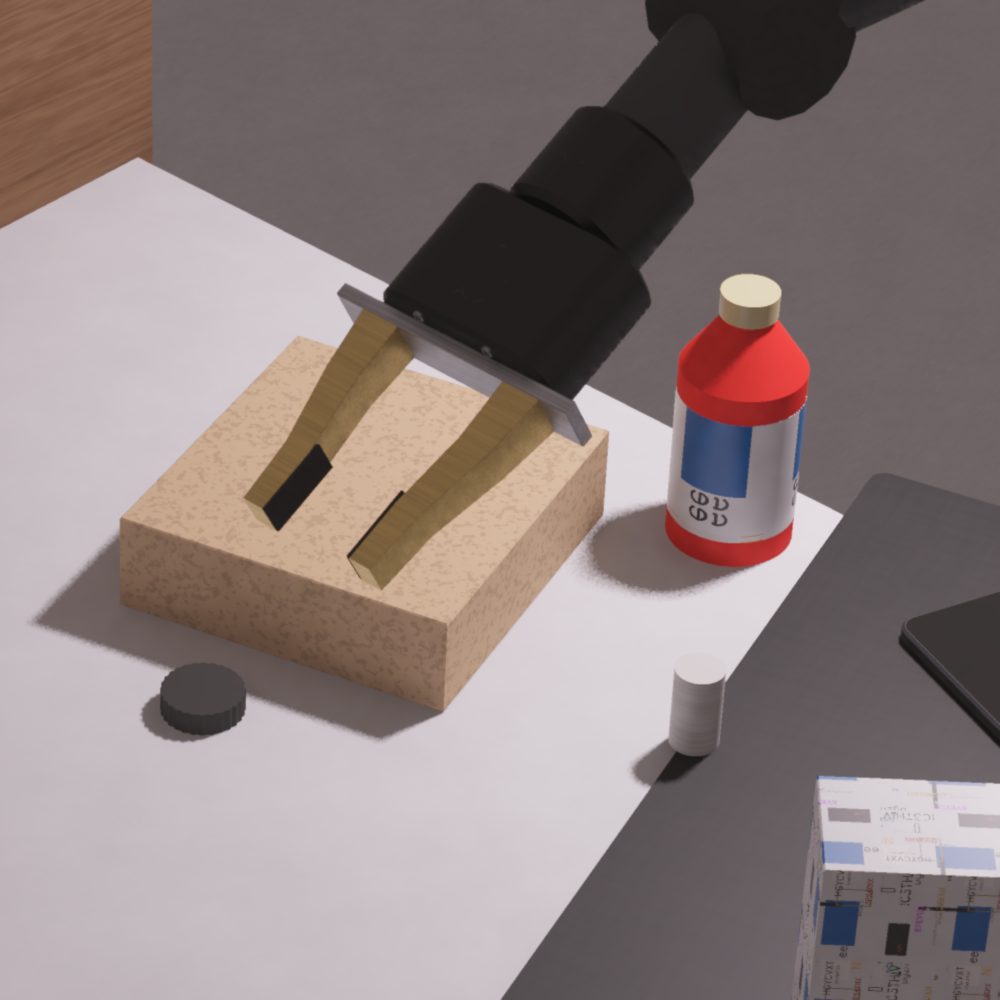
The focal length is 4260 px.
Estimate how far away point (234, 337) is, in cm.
231.7
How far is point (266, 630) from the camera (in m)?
2.08
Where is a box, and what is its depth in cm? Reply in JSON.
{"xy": [305, 567], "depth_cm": 205.8}
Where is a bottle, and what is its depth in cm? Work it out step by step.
Location: (737, 431)
Opposite edges: (724, 565), (752, 275)
Apparent size = sqrt((752 - 724)**2 + (565 - 275)**2) = 291 px
Real size ~ 15.3 cm
Depth = focal length * real size / apparent size = 4260 * 15.3 / 291 = 224.0 cm
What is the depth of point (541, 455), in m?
2.14
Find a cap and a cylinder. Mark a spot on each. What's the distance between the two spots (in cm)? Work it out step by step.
Cap: pixel (202, 699), depth ~ 203.7 cm
Cylinder: pixel (697, 704), depth ~ 201.6 cm
Offset across the image ~ 23.6 cm
Depth offset = 203.7 - 201.6 = 2.1 cm
Total distance = sqrt(offset across the image**2 + depth offset**2) = sqrt(23.6**2 + 2.1**2) = 23.7 cm
